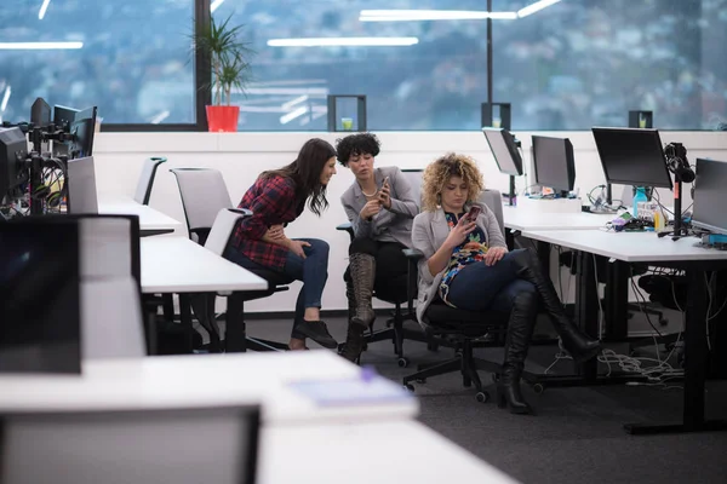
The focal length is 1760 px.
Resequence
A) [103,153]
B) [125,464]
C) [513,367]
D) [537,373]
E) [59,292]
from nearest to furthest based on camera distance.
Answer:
1. [125,464]
2. [59,292]
3. [513,367]
4. [537,373]
5. [103,153]

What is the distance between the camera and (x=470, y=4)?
1226cm

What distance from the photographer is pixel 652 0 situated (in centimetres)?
1268

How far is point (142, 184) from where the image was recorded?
1028cm

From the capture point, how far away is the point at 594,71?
12.7 metres

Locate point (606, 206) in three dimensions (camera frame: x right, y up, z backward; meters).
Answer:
(1.40, 0.21, -10.10)

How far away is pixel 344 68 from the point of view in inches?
478

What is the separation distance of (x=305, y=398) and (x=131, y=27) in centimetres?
895

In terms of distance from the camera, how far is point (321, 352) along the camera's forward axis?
3842mm

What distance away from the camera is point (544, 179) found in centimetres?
1049

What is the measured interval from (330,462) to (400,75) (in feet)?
32.3

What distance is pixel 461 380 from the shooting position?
8592mm

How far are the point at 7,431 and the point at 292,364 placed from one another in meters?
1.88

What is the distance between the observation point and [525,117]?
12.5m

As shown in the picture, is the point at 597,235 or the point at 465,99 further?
the point at 465,99

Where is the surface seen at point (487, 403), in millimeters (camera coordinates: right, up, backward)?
(549, -715, -7773)

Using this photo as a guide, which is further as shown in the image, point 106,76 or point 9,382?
point 106,76

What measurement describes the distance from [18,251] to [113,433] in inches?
57.3

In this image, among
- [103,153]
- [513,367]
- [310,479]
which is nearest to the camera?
[310,479]

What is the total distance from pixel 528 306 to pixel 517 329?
0.35 ft

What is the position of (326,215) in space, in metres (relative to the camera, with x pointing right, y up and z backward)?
(-0.24, 0.17, -11.50)

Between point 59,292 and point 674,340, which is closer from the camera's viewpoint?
point 59,292

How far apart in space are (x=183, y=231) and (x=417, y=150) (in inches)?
64.3
